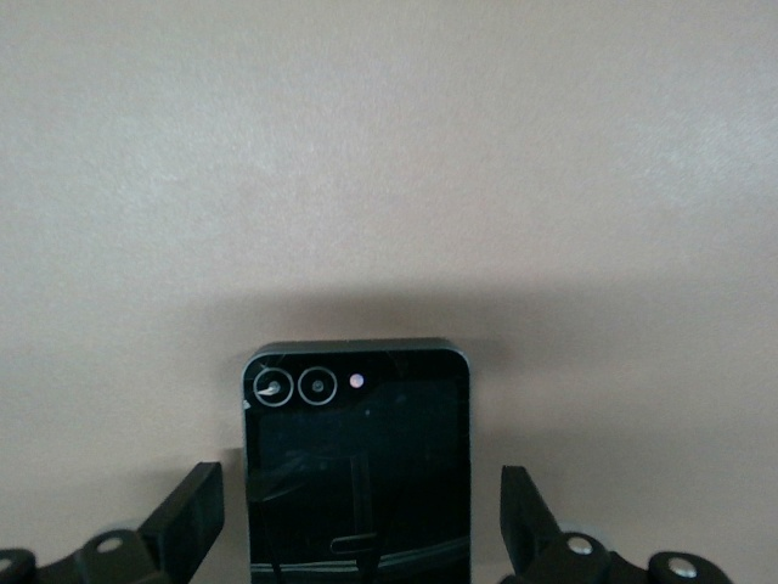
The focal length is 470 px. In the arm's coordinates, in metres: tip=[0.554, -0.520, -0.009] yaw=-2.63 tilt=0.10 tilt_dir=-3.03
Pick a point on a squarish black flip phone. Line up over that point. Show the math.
Squarish black flip phone: at (356, 469)
Going straight down, the gripper lands at: (363, 475)
Offset right in the picture ≈ -0.002 m
Offset up in the picture ≈ 0.014 m
Picture right, in the arm's axes = (cos(yaw), sin(yaw)) = (cos(-2.63), sin(-2.63)) = (-0.872, -0.490)
Picture up, in the arm's axes = (-sin(yaw), cos(yaw)) = (0.490, -0.872)
Move = offset right × picture right + offset up × picture up = -0.002 × (-0.872, -0.490) + 0.014 × (0.490, -0.872) = (0.009, -0.011) m
Goal = tip + move = (0.554, -0.520) + (0.009, -0.011) = (0.563, -0.531) m
Distance to move = √(0.009² + (-0.011)²) = 0.014 m
Lined up before the move (within 0.02 m)? 0.014 < 0.02, so yes
